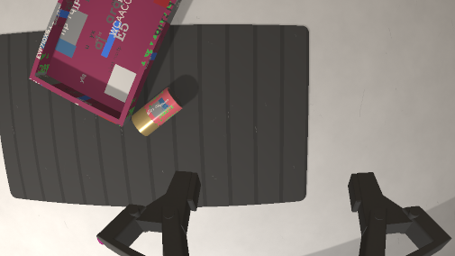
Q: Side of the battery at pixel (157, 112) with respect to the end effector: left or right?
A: left
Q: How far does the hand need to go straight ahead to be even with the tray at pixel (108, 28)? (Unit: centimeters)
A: 26.7
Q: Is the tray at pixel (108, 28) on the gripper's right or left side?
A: left
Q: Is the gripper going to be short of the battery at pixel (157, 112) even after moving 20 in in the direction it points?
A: no
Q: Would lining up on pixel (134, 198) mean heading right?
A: no
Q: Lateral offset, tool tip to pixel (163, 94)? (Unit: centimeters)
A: 13.7 to the left
